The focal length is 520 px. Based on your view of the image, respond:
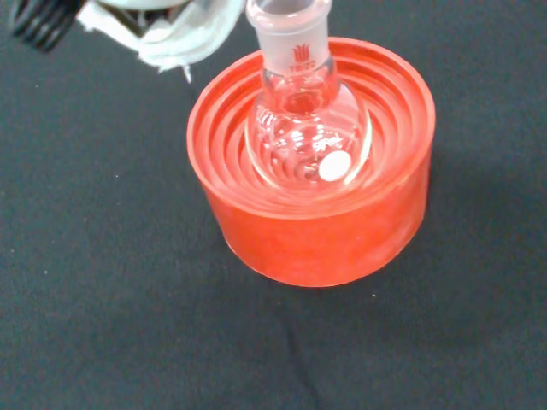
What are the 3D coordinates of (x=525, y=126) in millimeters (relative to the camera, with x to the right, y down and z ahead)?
(114, -36, 241)

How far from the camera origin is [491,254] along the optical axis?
20.9cm

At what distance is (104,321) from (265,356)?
0.070 m

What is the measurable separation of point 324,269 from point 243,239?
33 mm

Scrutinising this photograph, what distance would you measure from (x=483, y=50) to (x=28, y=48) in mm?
270

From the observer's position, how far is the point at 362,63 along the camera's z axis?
0.212 metres

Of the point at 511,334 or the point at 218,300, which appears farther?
the point at 218,300

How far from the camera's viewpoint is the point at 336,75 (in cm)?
18.4

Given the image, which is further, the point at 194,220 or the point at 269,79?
the point at 194,220

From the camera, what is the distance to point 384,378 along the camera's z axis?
18.8 cm

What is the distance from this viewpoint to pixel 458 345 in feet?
0.626

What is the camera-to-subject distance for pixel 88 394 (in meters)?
0.202

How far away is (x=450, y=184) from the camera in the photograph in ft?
0.754

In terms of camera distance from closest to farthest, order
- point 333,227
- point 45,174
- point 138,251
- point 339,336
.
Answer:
point 333,227 → point 339,336 → point 138,251 → point 45,174

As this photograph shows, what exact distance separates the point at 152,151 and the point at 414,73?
13.6 cm

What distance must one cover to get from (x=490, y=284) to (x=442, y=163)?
2.40 inches

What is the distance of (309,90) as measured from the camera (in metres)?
0.178

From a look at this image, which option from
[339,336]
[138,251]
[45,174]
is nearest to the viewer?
[339,336]

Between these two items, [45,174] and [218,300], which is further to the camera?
[45,174]

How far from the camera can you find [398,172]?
18.0 cm

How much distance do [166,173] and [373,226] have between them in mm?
118

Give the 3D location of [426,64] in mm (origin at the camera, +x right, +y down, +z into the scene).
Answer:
(78, -73, 273)

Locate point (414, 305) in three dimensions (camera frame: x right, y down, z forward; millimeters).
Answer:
(53, 38, 202)
